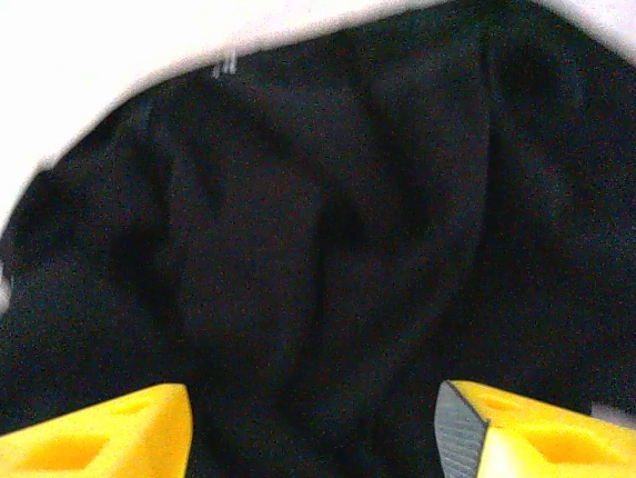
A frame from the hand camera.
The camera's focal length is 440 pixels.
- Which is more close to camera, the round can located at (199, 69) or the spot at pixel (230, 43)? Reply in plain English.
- I can't find the round can in this picture.
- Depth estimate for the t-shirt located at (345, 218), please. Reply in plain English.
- Looks like 0.182 metres.
